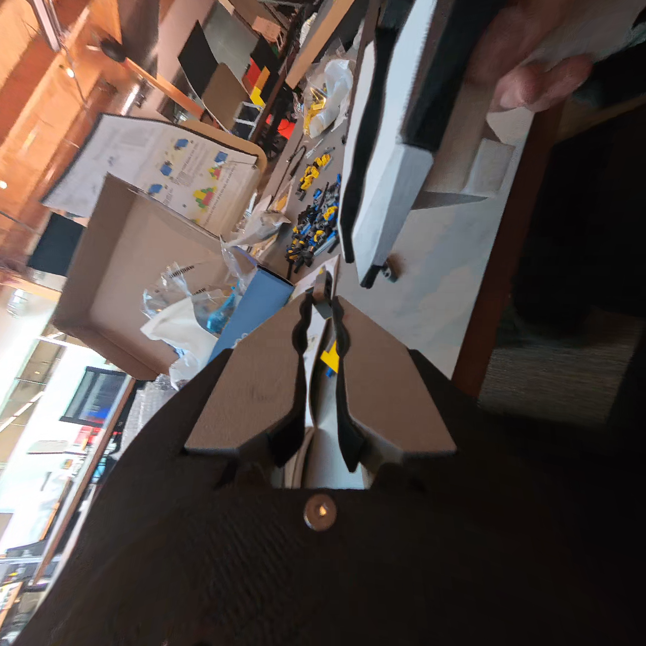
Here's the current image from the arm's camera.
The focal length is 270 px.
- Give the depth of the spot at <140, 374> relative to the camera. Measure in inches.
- Around 21.0 inches.
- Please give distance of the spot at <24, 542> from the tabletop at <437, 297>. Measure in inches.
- Around 206.0 inches.
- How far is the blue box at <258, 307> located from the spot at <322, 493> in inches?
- Around 12.1 inches.
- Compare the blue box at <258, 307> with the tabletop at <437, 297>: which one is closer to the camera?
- The tabletop.
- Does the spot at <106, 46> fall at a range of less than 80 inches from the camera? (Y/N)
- N.
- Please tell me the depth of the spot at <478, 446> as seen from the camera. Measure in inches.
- Around 2.5 inches.
